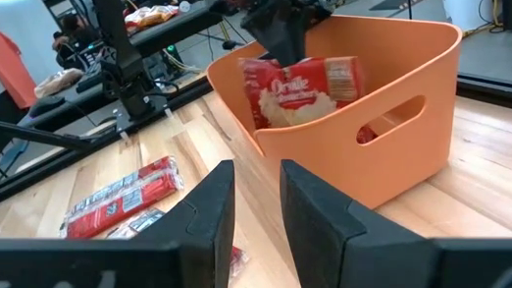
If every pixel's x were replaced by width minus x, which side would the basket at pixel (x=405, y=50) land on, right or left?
Left.
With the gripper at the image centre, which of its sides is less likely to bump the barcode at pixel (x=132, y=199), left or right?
Right.
